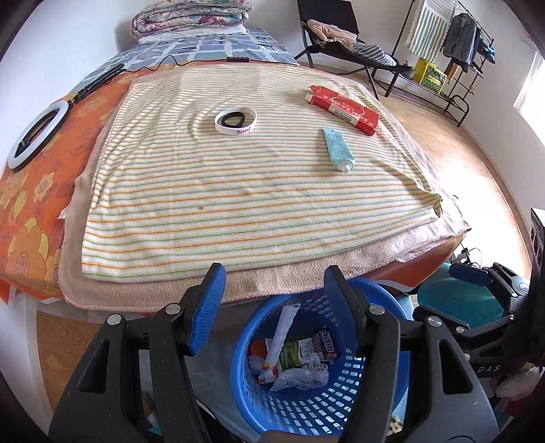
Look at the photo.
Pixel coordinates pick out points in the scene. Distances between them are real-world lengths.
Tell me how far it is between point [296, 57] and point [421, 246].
Somewhere around 1.495 metres.
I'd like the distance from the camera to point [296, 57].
Estimated at 1.176 metres.
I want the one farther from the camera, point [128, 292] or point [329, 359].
Point [329, 359], it's more distant.
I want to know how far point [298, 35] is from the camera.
Roughly 1.295 metres.
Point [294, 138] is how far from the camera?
Depth: 0.297 metres.
